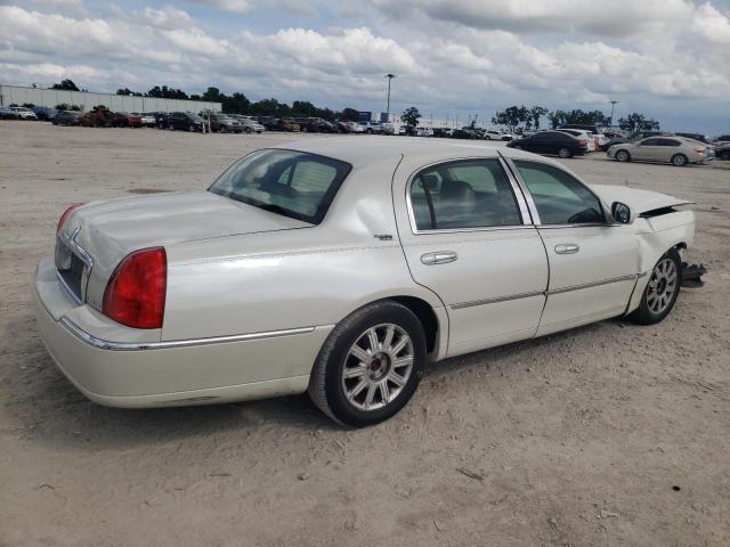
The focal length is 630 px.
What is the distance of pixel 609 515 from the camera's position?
2.82 meters

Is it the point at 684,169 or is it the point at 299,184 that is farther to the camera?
the point at 684,169

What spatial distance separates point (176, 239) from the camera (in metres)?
2.96

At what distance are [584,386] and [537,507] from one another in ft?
4.90

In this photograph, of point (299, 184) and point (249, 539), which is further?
point (299, 184)

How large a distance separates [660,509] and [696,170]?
95.9 ft

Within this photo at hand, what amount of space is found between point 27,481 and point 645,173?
984 inches

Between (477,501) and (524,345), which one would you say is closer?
(477,501)

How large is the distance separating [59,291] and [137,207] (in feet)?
2.05

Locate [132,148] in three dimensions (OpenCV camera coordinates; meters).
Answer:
(-9.25, -4.98, 24.97)

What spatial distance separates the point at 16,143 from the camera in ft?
81.3

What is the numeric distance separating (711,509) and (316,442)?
191 centimetres

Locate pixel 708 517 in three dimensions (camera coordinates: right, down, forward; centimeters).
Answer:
(155, 111, 283)

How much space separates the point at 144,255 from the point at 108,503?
110cm

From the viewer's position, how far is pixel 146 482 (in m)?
2.92

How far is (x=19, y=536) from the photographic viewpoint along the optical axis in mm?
2518

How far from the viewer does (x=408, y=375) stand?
3.57 metres

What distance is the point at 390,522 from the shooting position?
2719 mm

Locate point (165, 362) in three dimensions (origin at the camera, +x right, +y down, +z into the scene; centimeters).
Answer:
(-90, 40, 282)

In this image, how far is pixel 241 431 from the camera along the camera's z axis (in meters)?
3.43

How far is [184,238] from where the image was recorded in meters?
2.98

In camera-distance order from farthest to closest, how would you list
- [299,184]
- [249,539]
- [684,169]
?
[684,169] > [299,184] > [249,539]

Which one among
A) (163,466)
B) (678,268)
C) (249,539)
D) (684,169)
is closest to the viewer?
(249,539)
